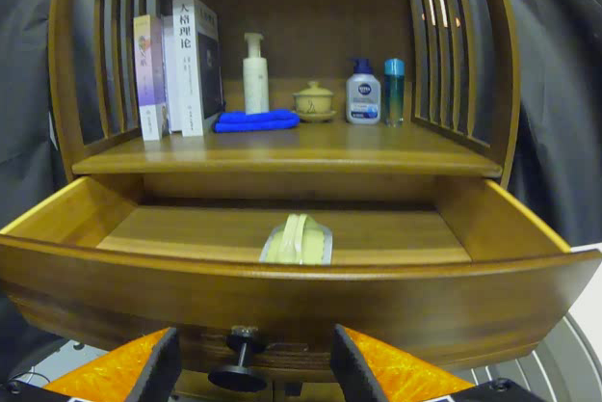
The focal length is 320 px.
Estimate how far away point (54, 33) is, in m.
0.265
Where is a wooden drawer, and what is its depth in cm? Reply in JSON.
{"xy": [452, 278], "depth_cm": 12.6}
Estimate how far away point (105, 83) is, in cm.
40.1
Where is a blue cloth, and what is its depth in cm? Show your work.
Pixel: (238, 121)
Edge pixels: (214, 123), (299, 118)
Size in the image = √((299 - 214)² + (123 - 118)²) = 85 px
Actual size ≈ 13.4 cm
Distance from the camera = focal length · actual size / size in the image = 320 · 13.4 / 85 = 50.4 cm
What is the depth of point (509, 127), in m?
0.245
